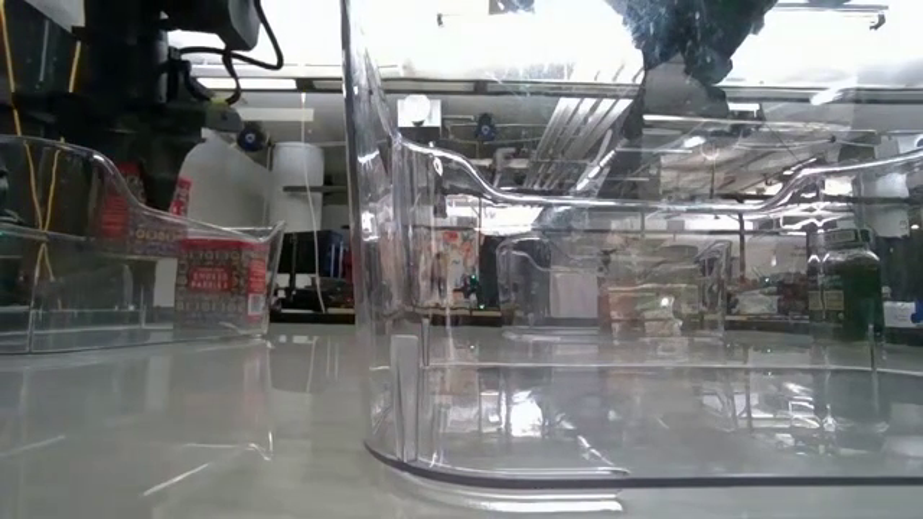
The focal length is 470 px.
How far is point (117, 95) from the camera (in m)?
0.38
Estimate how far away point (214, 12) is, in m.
0.37
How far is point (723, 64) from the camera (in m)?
0.42
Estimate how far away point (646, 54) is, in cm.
42.8
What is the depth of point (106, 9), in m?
0.37
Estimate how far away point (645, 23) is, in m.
0.45
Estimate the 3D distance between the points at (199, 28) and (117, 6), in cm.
5.8
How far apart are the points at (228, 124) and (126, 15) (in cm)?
10.9
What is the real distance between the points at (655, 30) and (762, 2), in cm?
9.0
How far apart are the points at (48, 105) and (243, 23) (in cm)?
17.9
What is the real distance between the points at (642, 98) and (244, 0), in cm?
35.4
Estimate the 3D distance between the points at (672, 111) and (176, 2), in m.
0.43
